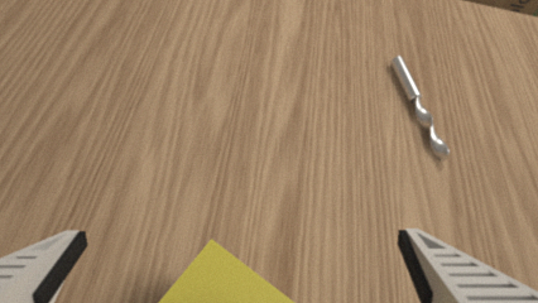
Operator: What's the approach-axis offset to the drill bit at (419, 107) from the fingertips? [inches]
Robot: Around 7.2 inches forward.
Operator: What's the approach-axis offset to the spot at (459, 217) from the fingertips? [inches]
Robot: Around 5.0 inches forward.
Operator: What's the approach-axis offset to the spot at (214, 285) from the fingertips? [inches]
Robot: Around 1.5 inches forward.
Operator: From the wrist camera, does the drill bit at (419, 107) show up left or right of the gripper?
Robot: Right, no doubt.
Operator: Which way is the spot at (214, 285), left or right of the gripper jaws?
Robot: Easy: left.
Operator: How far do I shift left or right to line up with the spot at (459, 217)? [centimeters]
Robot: About 10.9 centimeters right, I think.
